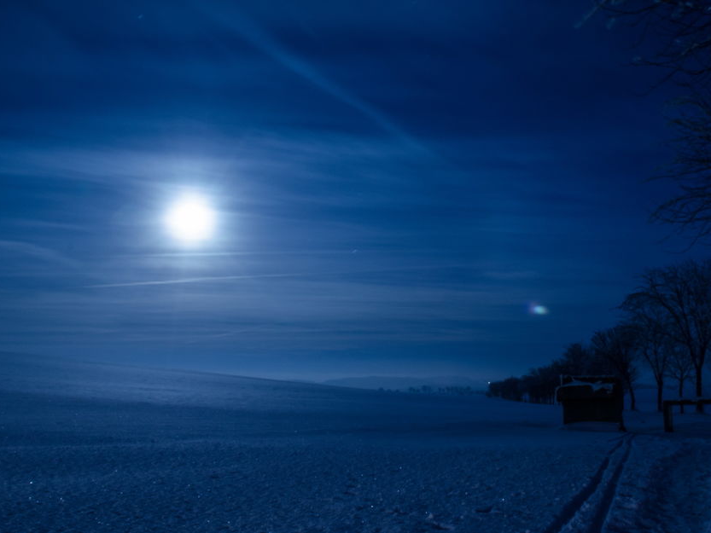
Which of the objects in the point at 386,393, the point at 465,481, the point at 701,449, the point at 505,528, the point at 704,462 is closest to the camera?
the point at 505,528

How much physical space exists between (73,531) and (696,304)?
30.6 m

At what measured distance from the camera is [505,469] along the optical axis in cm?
826

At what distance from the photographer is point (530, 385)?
66.8 metres

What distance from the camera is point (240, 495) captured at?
6.42 metres

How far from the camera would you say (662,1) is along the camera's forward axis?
4.63 m

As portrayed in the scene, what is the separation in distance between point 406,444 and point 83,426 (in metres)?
6.51

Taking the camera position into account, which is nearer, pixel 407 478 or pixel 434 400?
pixel 407 478

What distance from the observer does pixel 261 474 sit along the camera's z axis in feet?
25.1

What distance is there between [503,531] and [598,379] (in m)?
14.5

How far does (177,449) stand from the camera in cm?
965

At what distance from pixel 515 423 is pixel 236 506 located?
15.5 m

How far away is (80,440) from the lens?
10646 mm

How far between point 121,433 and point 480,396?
37.7m

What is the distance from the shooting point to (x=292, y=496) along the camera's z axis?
6399 mm

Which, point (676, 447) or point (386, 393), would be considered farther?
point (386, 393)

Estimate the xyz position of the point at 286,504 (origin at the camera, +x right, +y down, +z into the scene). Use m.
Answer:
(-0.67, 2.33, 6.05)

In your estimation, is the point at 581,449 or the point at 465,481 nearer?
the point at 465,481

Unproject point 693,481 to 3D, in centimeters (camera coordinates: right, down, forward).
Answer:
(430, 274, 779)

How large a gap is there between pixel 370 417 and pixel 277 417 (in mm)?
3221

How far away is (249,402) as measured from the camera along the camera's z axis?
23.1m

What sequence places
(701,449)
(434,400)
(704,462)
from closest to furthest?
(704,462), (701,449), (434,400)

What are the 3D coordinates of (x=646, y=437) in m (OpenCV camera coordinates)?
(7.06, 4.14, 14.86)
